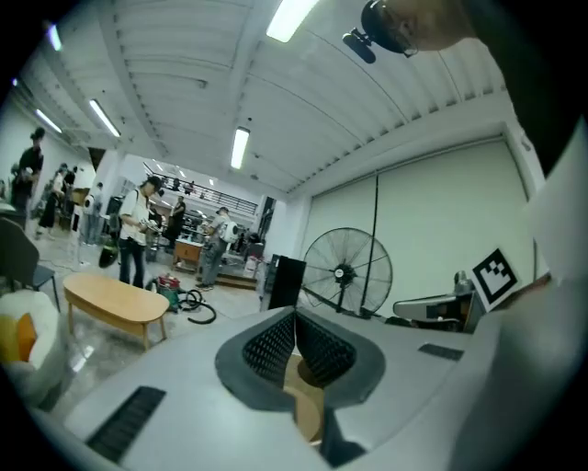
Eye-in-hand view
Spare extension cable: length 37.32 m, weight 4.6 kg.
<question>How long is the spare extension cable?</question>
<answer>37.32 m</answer>
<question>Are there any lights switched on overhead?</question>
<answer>Yes</answer>
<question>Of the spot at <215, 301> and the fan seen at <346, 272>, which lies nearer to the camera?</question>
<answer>The fan seen at <346, 272> is in front.</answer>
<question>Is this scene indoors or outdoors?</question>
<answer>Indoors</answer>
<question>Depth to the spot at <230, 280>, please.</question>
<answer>It's roughly 10.8 ft from the lens.</answer>
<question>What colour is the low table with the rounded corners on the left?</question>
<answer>Light wood brown</answer>
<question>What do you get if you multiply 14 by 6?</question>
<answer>84</answer>
